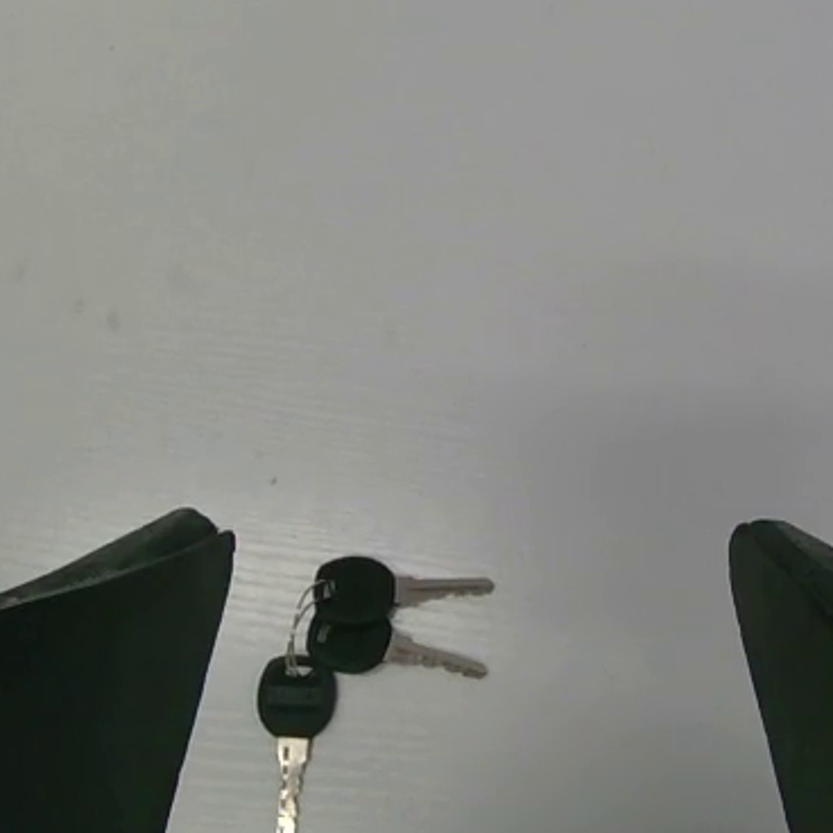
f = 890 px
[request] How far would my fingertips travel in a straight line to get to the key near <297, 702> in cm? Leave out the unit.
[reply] 18.7
